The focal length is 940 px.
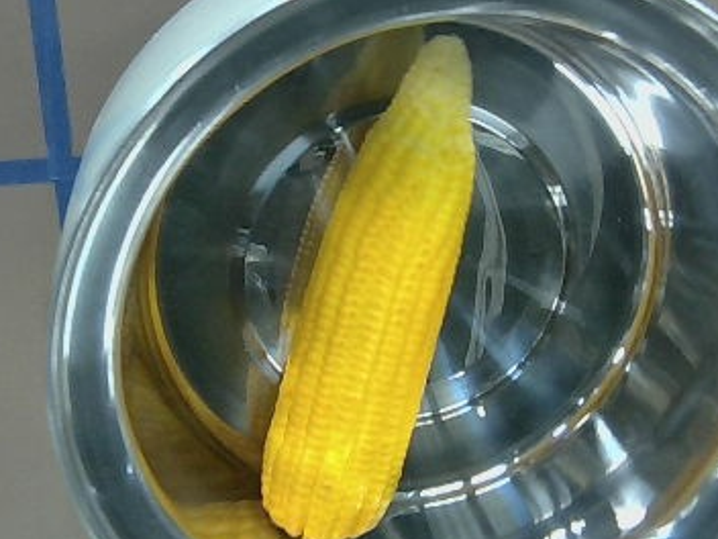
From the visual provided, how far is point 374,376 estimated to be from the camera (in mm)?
309

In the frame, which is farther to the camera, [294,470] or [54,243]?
[54,243]

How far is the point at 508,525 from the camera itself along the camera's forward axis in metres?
0.348

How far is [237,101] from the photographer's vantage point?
0.236m

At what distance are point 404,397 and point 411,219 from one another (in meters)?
0.062

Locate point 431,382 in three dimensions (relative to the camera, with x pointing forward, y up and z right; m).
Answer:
(0.372, -0.044, 0.028)

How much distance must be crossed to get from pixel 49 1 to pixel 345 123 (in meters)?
0.118

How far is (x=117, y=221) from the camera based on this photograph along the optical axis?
0.238 m

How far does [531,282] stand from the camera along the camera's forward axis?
364 millimetres

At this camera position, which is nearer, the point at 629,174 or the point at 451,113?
the point at 451,113

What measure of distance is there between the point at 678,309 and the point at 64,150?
23.2 cm

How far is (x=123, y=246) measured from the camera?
24.0 cm

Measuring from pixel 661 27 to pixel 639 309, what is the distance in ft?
0.422

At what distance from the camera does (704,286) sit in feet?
1.034

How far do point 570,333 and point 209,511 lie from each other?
15.1 cm

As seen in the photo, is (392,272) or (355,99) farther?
(355,99)

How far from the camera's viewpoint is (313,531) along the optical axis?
1.068ft

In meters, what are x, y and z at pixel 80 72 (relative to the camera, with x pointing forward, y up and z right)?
(0.348, 0.073, -0.104)

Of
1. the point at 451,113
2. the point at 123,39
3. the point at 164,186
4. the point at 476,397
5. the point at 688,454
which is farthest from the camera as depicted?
the point at 476,397

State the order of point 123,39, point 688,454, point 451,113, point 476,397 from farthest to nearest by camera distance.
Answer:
point 476,397 → point 123,39 → point 688,454 → point 451,113

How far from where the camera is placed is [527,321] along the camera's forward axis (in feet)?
1.208

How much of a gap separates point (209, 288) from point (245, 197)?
0.119 ft

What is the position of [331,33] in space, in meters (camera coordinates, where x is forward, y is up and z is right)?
(0.231, 0.058, -0.007)
